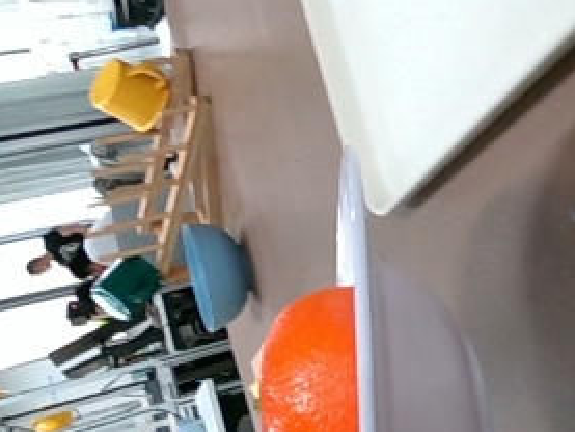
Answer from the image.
**Question:** Report the depth value at the orange located at (312,399). (in cm)
**Answer:** approx. 21.3 centimetres

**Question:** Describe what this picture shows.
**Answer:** A sideways view of a brown tabletop shows an orange in a pale bowl, an off-white tray, a blue bowl, and a wooden rack with cups, with people in the background.

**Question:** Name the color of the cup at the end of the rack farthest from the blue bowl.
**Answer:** Yellow

**Question:** The spot located at (368,368) is how far from the orange located at (312,399)? (in cm)
**Answer:** approx. 4.7 centimetres

**Question:** So how far away from us is the spot located at (368,368) in this picture? (in cm)
**Answer:** approx. 17.0 centimetres

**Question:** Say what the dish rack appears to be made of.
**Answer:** The dish rack appears to be made of wood.

